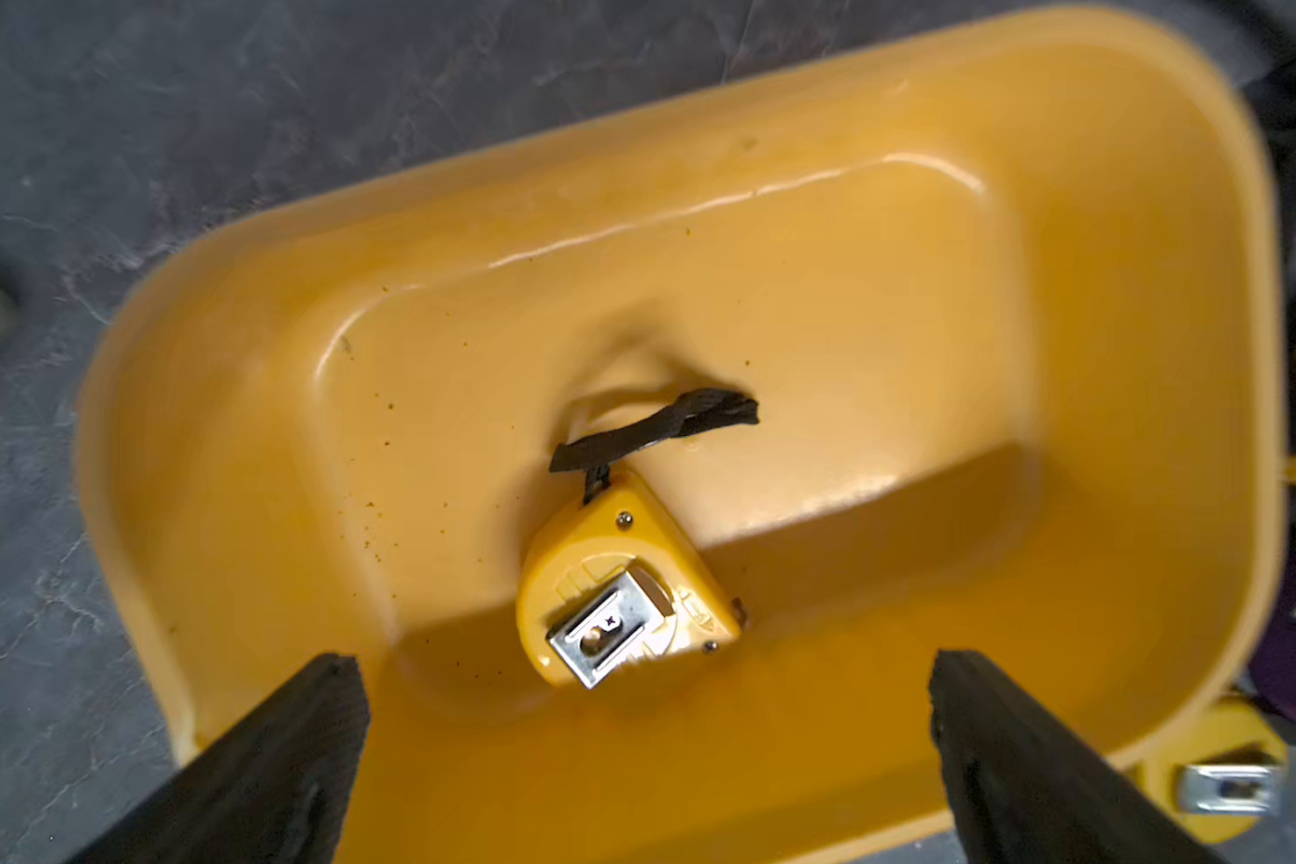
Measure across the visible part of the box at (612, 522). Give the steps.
Physical span ≈ 25.6 cm
Opposite edges: (137, 651), (1280, 342)
Span in the image = sqrt((1280 - 137)^2 + (651 - 342)^2) = 1184 px
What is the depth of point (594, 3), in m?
0.162
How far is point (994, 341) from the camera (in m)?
0.188
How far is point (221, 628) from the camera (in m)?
0.131
